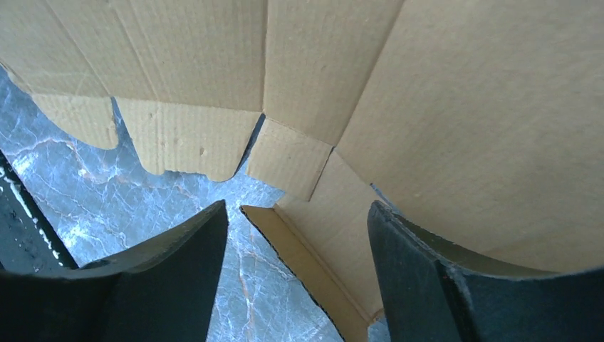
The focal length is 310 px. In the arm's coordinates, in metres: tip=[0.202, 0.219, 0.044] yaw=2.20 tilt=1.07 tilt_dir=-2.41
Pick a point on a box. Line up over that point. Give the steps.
Box: at (429, 99)
Spot straight below the gripper: (309, 210)
Offset right in the picture ≈ 0.059 m
Offset up in the picture ≈ 0.041 m
Picture right, in the arm's axes = (cos(yaw), sin(yaw)) = (cos(2.20), sin(2.20)) = (-0.589, 0.808)
Picture up, in the arm's axes = (-sin(yaw), cos(yaw)) = (-0.808, -0.589)
Move = offset right · picture right + offset up · picture up = 0.059 · (-0.589, 0.808) + 0.041 · (-0.808, -0.589) = (-0.068, 0.024) m
New position = tip + move = (0.202, 0.219) + (-0.068, 0.024) = (0.134, 0.243) m
Length of the move = √((-0.068)² + 0.024²) = 0.072 m
Lined up before the move (within 0.02 m)? 0.072 ≥ 0.02, so no
